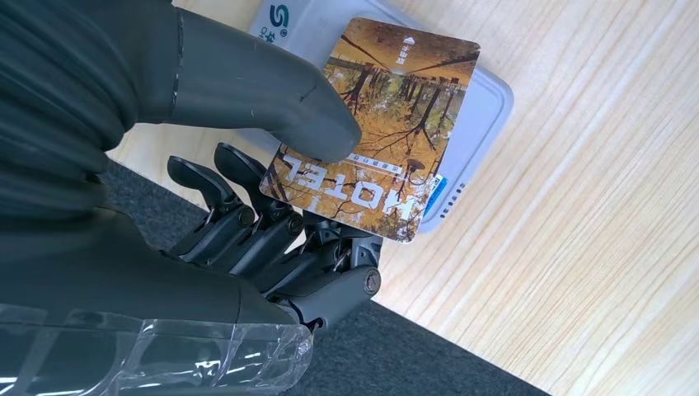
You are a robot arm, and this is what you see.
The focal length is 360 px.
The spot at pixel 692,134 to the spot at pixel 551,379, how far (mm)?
About 180 millimeters, straight-line.
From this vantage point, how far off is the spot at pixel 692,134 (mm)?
I'd estimate 206 millimeters.
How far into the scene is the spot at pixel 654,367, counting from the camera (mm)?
The camera is 246 millimeters from the spot at pixel 654,367.
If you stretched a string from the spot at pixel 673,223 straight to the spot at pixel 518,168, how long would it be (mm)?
Approximately 107 millimeters.
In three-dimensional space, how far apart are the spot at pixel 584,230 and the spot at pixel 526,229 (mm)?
Roughly 37 millimeters in a straight line.
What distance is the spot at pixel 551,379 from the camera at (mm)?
About 248 millimeters from the camera.
